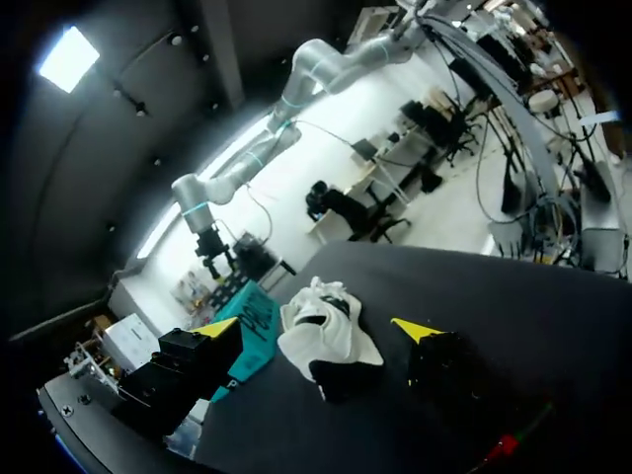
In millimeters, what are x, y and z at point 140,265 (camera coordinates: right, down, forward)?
(-3337, 433, 2898)

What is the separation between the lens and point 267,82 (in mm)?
2745

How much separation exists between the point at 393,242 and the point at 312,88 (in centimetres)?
209.7

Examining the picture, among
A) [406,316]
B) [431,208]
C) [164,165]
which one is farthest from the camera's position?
[164,165]

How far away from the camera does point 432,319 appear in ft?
0.699

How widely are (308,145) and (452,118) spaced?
8.288 ft

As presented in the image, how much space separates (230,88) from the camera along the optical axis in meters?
2.093

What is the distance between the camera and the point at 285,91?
58.4cm

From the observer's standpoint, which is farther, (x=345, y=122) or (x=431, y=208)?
(x=345, y=122)

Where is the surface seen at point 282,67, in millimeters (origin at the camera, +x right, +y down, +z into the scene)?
(-610, -3156, 2753)

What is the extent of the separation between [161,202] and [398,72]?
18.024ft

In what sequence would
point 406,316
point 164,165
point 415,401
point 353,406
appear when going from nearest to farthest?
point 415,401 → point 353,406 → point 406,316 → point 164,165

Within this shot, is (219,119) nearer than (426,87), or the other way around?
(219,119)

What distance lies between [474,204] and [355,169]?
2320 millimetres

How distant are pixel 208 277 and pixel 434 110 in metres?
4.552

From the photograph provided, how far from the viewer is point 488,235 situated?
1.097 m

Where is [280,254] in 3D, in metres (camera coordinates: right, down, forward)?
(-0.570, 0.192, 3.302)

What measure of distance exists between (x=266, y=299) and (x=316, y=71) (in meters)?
0.798

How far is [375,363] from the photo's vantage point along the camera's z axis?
8.36 inches

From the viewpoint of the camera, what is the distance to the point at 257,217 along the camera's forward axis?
322.7 cm

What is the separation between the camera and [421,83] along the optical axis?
321.4cm

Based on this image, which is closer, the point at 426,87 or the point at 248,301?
the point at 248,301

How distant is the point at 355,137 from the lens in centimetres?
345.3
